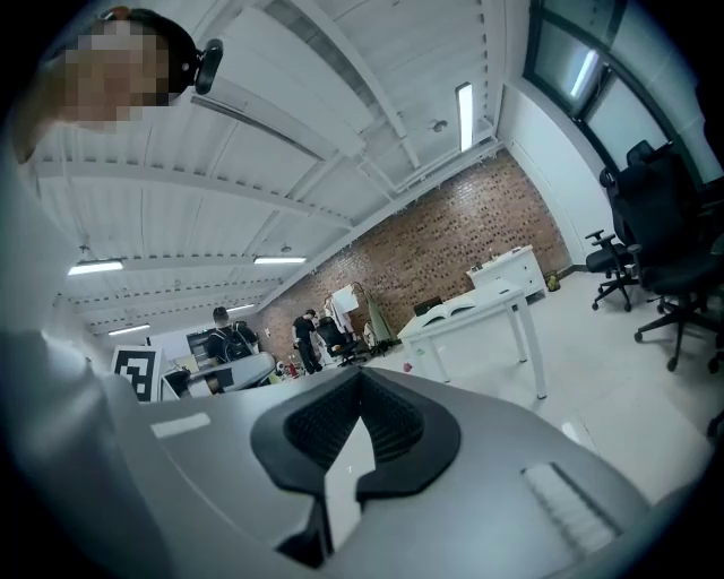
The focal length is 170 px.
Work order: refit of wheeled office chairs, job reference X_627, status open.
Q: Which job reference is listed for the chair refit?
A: The job reference listed is X_627.
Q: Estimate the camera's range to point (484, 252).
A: 8.1 feet
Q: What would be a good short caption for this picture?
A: A gripper's fisheye view of a bright workspace with people in the background.
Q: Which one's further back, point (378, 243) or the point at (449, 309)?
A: point (378, 243)
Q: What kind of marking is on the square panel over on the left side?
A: It has a blocky black-and-white pattern, like a square fiducial marker.
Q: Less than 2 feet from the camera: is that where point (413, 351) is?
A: no
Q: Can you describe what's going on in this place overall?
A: This is a wide, fisheye view of a bright indoor workspace with a white ceiling, a glossy pale floor and white furniture. A grey surface and a dark gripper-like piece fill the foreground, while a couple of people in dark clothes stand in the background. Black office chairs are on the right, and someone with a blurred-out face leans in at the top left.
